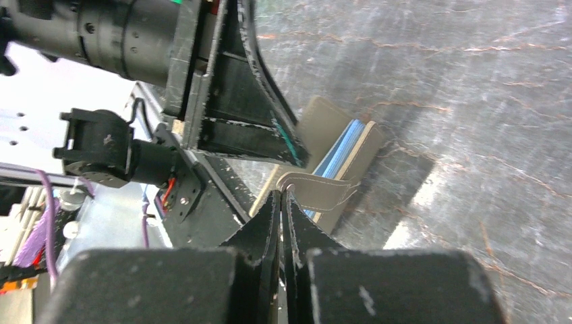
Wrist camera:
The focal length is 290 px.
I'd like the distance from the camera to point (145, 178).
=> About 0.414 m
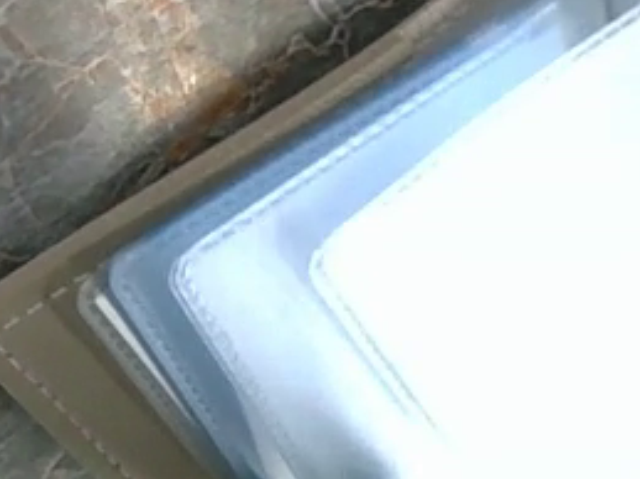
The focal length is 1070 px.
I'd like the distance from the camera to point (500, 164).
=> About 0.125 m
